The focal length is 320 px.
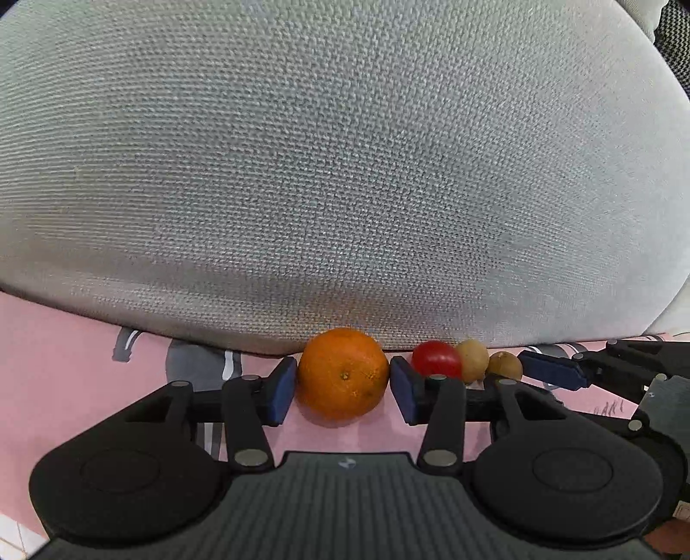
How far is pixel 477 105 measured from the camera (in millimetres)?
111

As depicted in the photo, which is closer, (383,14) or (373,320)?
(383,14)

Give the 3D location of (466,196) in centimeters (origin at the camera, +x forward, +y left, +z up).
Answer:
(13.6, -5.2, 4.0)

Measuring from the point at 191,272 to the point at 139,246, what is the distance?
29mm

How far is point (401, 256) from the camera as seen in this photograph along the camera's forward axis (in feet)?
0.494

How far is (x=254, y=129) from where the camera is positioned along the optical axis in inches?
4.14

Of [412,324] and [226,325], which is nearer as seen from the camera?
[226,325]

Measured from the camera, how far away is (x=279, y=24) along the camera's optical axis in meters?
0.083

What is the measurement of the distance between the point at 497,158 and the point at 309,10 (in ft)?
0.329

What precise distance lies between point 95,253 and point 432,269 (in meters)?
0.171

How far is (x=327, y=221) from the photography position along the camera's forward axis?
0.437ft

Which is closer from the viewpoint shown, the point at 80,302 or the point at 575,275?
the point at 80,302

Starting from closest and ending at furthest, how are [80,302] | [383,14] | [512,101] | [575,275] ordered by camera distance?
1. [383,14]
2. [512,101]
3. [80,302]
4. [575,275]

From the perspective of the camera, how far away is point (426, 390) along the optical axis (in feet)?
0.332

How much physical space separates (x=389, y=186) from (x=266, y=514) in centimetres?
12.0

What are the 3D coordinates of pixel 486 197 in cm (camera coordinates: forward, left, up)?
(13.8, -6.3, 4.0)

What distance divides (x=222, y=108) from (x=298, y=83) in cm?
2.9

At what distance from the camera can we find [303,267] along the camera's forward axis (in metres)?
0.145

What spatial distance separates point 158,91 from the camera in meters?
0.087

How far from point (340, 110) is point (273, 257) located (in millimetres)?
69

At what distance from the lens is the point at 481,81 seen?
10.5 centimetres

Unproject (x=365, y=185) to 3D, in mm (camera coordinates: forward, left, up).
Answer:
(126, -5, 40)

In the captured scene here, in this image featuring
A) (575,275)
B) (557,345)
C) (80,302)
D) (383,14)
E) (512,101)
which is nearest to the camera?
(383,14)
